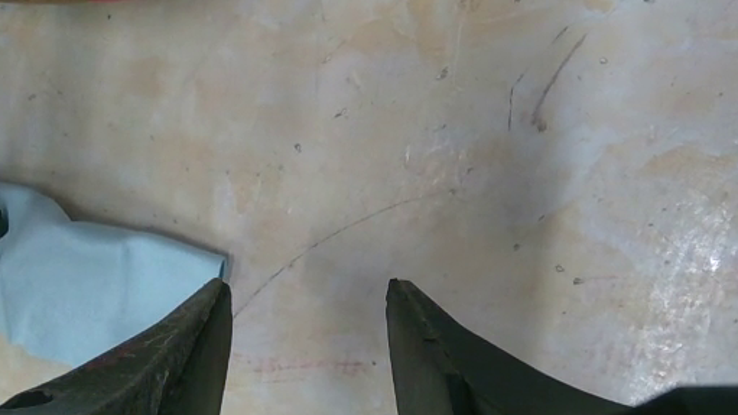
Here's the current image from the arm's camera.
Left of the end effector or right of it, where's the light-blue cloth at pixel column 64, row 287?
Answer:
Left.
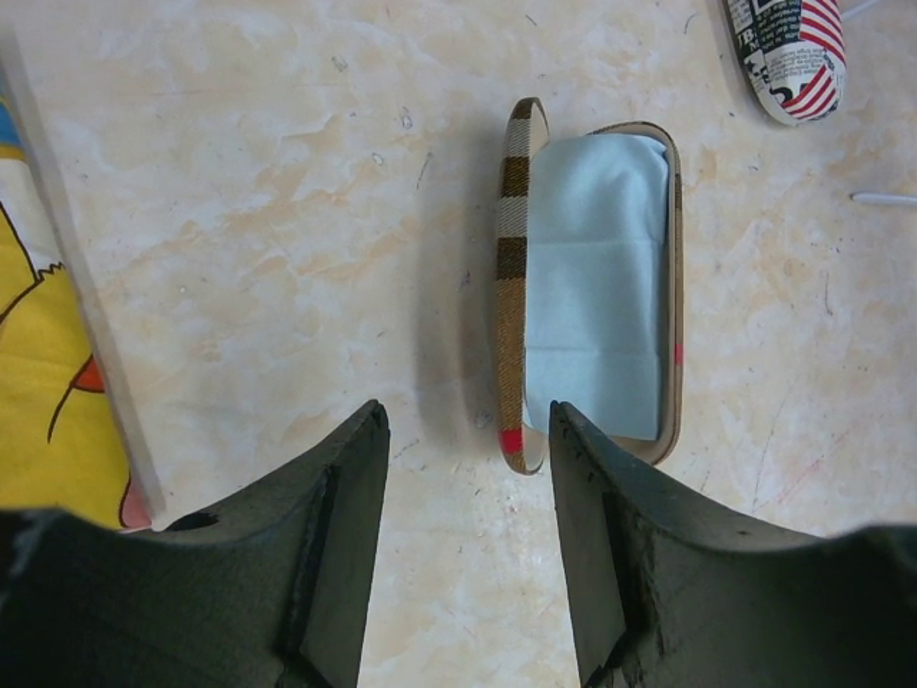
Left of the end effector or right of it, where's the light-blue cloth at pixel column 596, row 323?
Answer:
Right.
